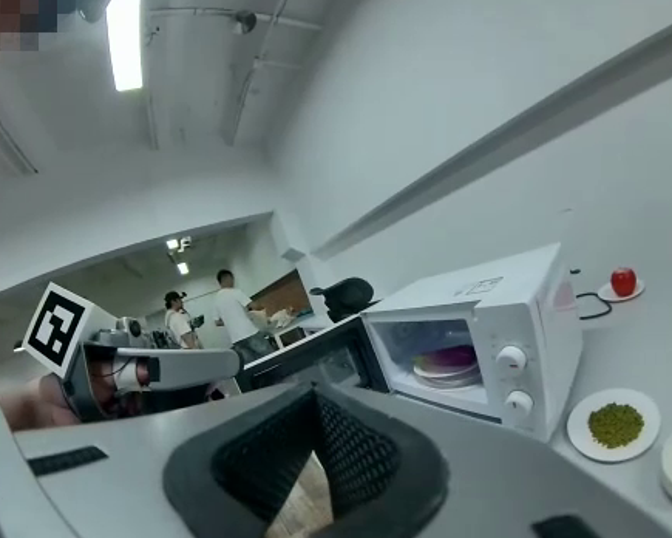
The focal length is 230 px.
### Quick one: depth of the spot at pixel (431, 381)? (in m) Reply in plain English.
The distance between the lens and the spot at pixel (431, 381) is 0.513 meters.

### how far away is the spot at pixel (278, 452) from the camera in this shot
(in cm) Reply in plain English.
In this image, the depth of the spot at pixel (278, 452) is roughly 7.7 centimeters.

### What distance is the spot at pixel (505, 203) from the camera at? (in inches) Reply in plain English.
The z-distance from the camera to the spot at pixel (505, 203) is 44.5 inches.

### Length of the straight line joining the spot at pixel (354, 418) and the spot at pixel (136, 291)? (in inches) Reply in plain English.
Measured in 3D, the distance from the spot at pixel (354, 418) to the spot at pixel (136, 291) is 247.3 inches.

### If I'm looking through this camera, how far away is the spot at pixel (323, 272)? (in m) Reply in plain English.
The camera sees the spot at pixel (323, 272) at a depth of 2.796 meters.

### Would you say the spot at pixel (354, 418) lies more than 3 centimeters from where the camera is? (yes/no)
Yes

